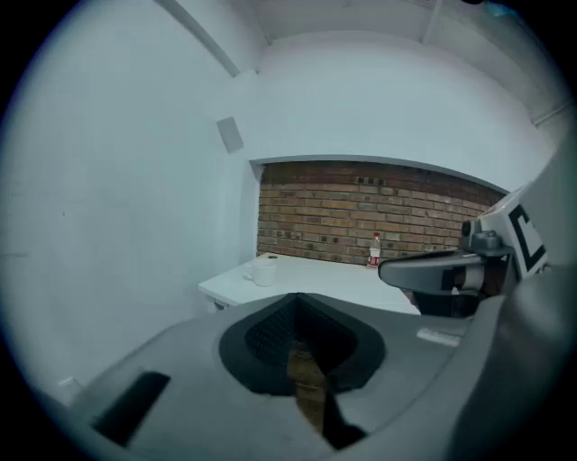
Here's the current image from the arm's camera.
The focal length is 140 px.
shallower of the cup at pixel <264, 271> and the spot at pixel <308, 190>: the cup at pixel <264, 271>
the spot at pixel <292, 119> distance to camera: 28.9 inches
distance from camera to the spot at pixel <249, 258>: 38.3 inches
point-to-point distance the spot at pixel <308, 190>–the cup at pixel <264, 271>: 24.5 inches
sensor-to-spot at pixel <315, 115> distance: 27.0 inches
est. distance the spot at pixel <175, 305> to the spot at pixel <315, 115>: 54.0 inches
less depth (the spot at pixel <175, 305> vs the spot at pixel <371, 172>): the spot at pixel <175, 305>
